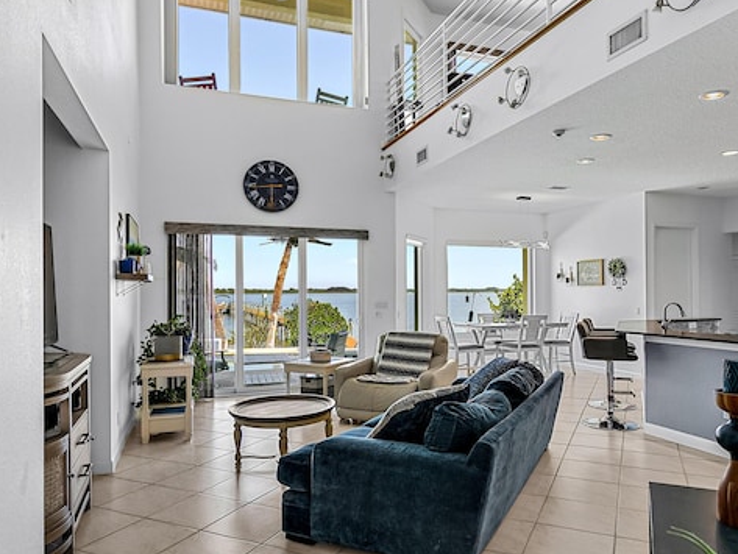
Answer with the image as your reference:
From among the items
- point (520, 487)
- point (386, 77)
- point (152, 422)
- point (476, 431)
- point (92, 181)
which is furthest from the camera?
point (386, 77)

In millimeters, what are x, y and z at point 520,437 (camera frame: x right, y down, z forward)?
(787, 835, 2880)

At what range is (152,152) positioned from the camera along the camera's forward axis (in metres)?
6.71

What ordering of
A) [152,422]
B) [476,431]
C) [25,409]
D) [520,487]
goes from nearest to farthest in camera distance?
[25,409] < [476,431] < [520,487] < [152,422]

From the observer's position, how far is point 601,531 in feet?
9.80

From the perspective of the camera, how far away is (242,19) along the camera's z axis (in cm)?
730

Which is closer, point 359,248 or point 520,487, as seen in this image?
point 520,487

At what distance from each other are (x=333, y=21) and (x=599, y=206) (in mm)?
4770

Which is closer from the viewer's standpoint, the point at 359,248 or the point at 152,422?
the point at 152,422

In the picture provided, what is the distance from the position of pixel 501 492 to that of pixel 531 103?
9.39ft

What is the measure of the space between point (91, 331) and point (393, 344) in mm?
2923

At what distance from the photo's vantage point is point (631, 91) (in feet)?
12.2

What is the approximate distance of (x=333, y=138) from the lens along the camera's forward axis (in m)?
7.38

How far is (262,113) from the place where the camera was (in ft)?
23.4

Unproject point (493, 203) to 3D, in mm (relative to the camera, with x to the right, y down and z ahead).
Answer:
(1971, -1154, 8826)

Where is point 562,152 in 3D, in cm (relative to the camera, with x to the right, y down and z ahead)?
(188, -121, 544)

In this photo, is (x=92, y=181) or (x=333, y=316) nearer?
(x=92, y=181)

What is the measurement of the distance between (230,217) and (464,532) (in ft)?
17.4

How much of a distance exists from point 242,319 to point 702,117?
17.4 ft

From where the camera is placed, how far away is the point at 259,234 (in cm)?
707

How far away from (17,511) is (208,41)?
649 centimetres

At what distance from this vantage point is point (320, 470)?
281 cm

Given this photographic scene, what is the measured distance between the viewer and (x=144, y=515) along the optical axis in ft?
10.9
